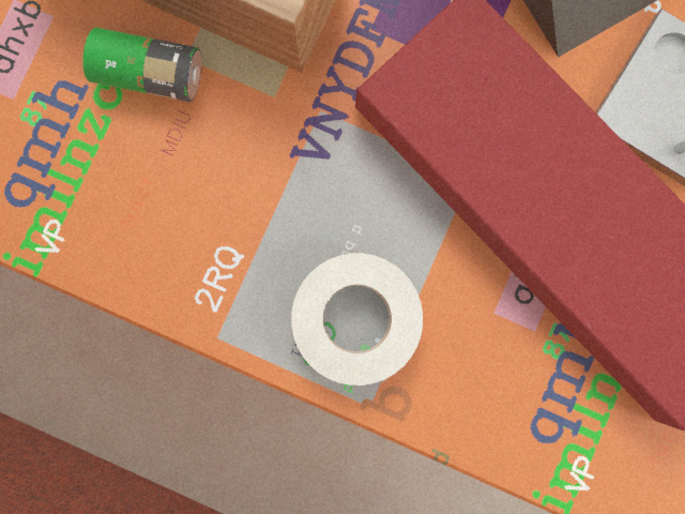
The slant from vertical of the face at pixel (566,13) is 38 degrees.
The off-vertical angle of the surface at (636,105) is 90 degrees.
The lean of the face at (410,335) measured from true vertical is 90 degrees.
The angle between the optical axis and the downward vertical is 4 degrees.
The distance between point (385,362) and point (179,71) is 16 centimetres.
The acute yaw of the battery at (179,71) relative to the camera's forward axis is 84 degrees.
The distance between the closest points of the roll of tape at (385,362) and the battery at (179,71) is 10 centimetres.
